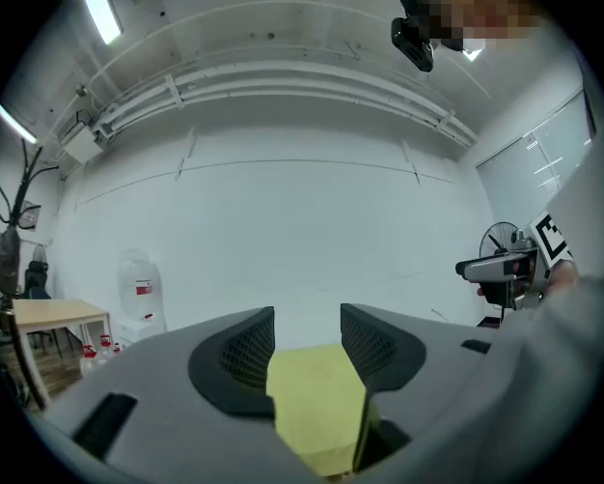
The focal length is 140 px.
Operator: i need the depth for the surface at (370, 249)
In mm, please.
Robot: Depth: 1072 millimeters.
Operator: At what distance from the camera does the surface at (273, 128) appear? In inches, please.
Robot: It's 47.7 inches away.
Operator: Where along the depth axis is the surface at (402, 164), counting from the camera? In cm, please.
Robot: It's 131.8 centimeters away.
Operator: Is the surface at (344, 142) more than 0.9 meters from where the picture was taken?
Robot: yes
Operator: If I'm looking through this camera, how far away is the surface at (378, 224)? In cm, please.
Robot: I'd estimate 112.4 centimeters.
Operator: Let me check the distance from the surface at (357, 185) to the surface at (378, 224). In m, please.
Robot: I get 0.390 meters.
